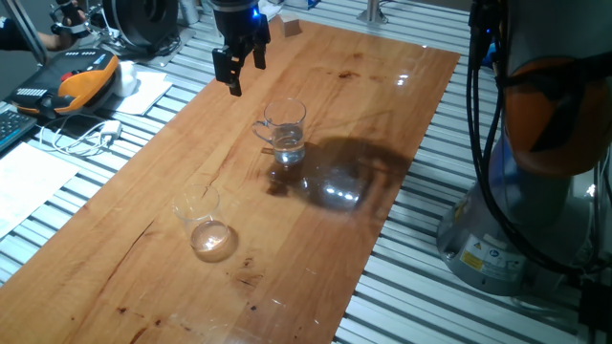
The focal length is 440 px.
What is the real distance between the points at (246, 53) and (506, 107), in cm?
45.2
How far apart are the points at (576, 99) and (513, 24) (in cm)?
10.4
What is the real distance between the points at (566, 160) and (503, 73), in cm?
12.0
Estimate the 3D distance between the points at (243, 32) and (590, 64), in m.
0.494
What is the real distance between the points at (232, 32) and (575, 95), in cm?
50.1
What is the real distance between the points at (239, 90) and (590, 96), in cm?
54.2
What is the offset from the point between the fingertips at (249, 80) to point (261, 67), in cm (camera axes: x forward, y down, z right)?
2.1, -3.1, 2.2
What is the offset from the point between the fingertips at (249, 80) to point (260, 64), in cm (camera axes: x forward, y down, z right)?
1.7, -3.5, 2.0
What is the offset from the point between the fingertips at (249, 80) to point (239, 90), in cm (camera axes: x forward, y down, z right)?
-4.1, 2.6, -1.2
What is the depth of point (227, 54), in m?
0.725
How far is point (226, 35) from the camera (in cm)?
73.1
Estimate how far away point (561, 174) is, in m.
0.500
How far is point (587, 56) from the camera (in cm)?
44.6
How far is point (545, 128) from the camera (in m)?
0.483
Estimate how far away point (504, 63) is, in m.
0.504
